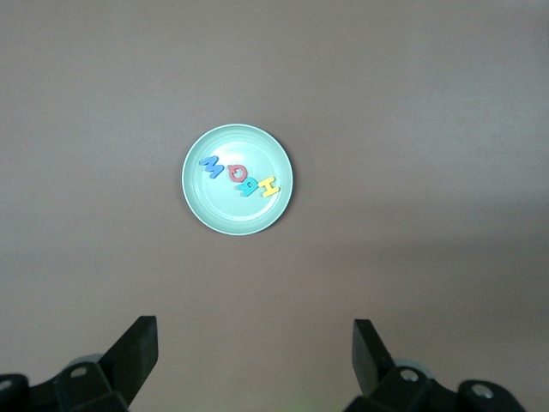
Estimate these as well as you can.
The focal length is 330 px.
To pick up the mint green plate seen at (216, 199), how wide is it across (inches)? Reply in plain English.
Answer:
From the image, the width of the mint green plate seen at (216, 199) is estimated at 7.8 inches.
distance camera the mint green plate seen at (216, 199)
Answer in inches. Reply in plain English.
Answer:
In this image, the depth of the mint green plate seen at (216, 199) is roughly 24.5 inches.
